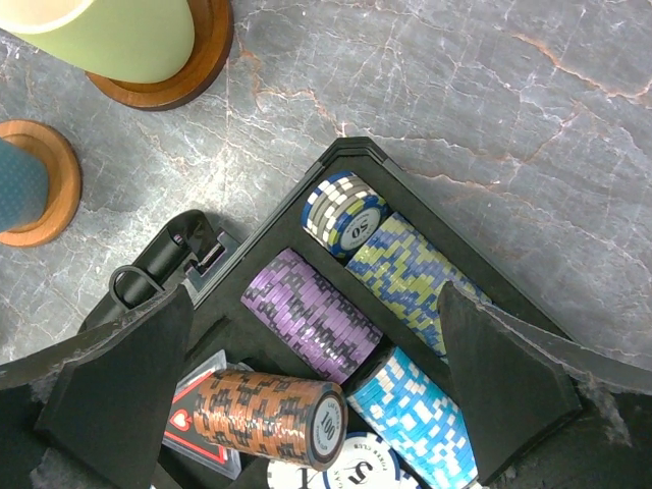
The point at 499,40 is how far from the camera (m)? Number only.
0.269

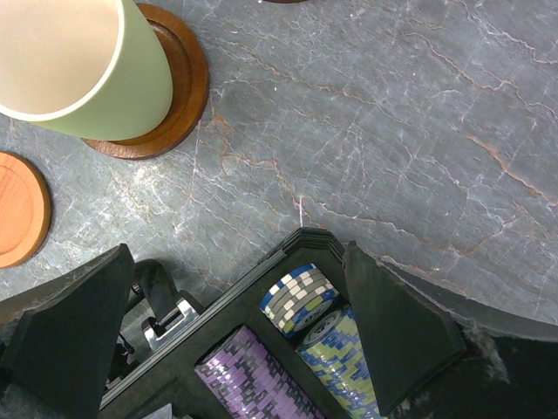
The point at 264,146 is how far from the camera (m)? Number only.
0.264

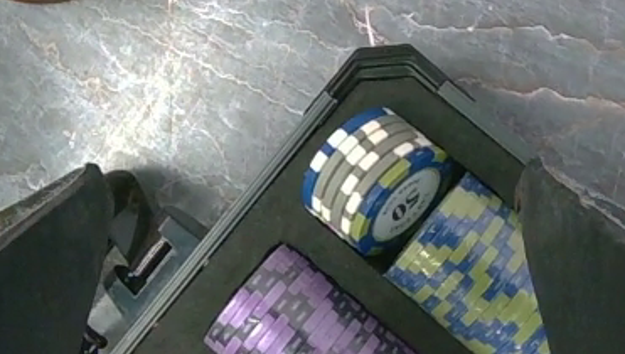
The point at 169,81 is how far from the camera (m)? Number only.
0.284

